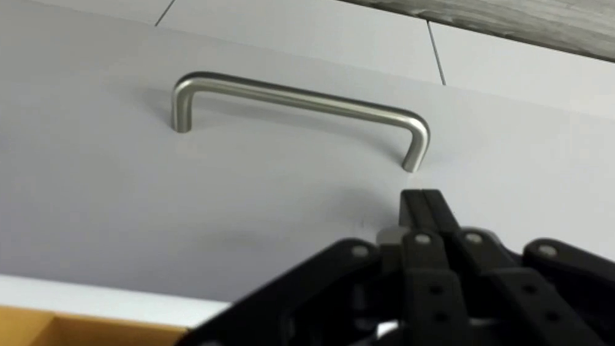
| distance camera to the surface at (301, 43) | 0.654 m. |
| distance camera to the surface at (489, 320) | 0.100 m. |
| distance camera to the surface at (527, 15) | 0.844 m. |
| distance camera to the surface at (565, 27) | 0.856 m. |
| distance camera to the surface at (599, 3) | 0.819 m. |
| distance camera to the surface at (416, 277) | 0.101 m. |
